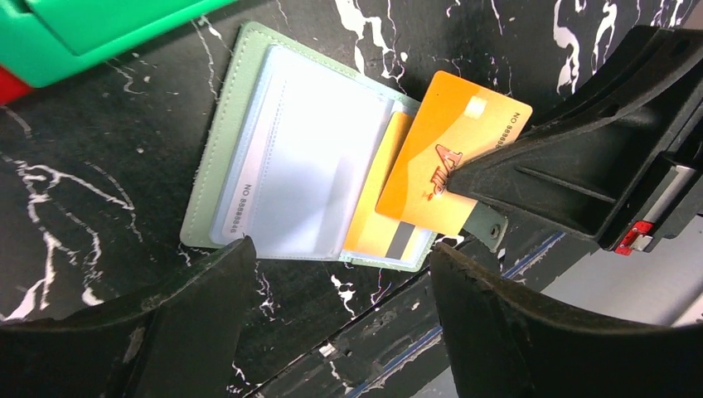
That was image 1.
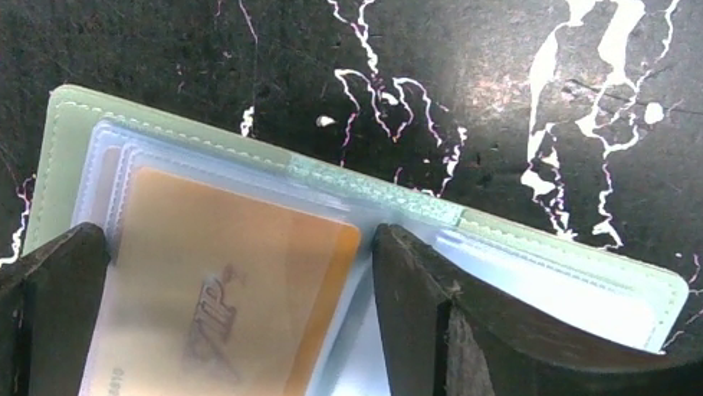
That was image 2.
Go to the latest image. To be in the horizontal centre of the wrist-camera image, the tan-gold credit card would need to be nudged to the right.
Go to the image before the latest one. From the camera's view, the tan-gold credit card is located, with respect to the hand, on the right.
